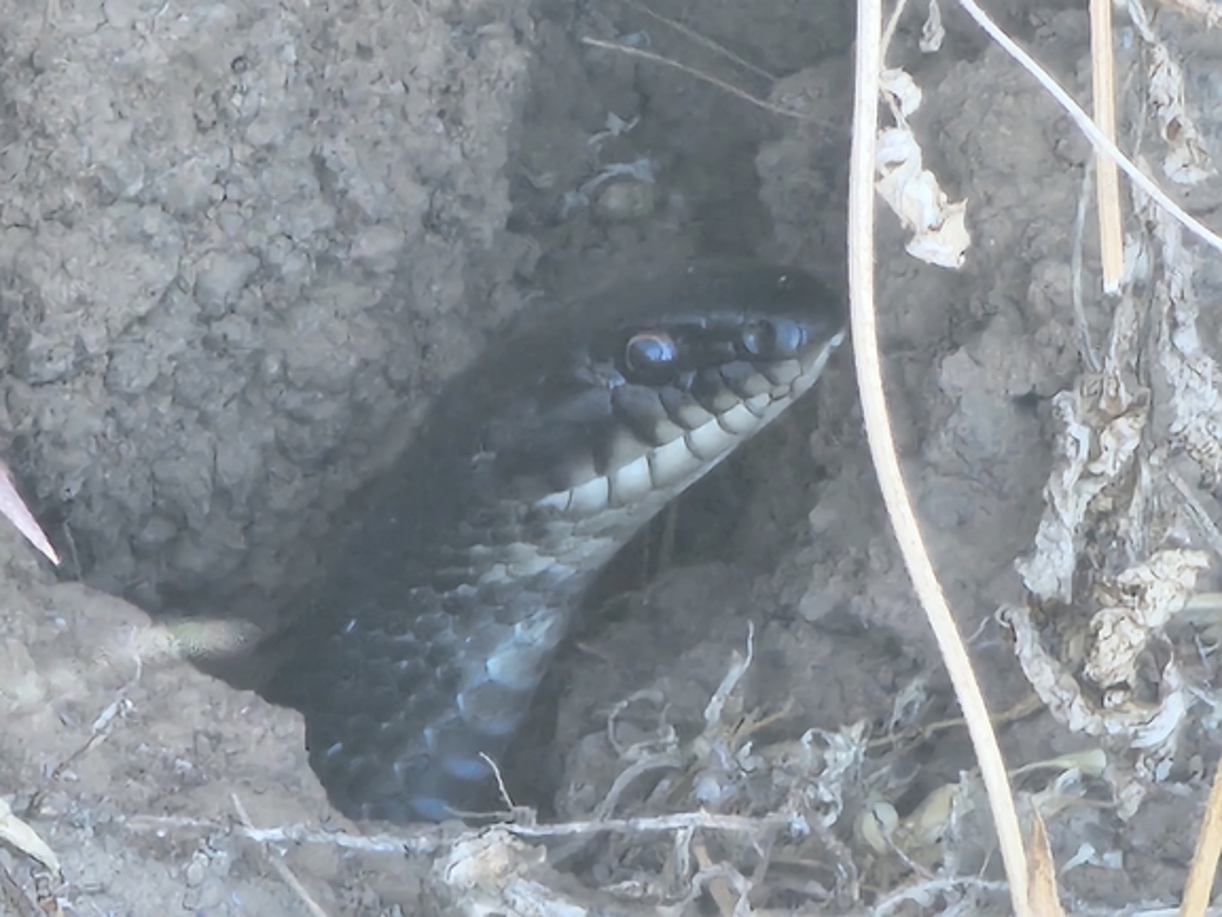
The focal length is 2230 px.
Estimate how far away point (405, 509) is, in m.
0.22
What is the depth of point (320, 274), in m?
0.22
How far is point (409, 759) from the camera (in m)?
0.23
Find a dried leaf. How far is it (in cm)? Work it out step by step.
Pixel: (1081, 475)
Edge pixels: (1038, 598), (1117, 375)
Apparent size = sqrt((1117 - 1038)**2 + (598 - 375)**2) = 237 px
Actual size ~ 1.9 cm
Depth = focal length * actual size / apparent size = 2230 * 1.9 / 237 = 17.9 cm
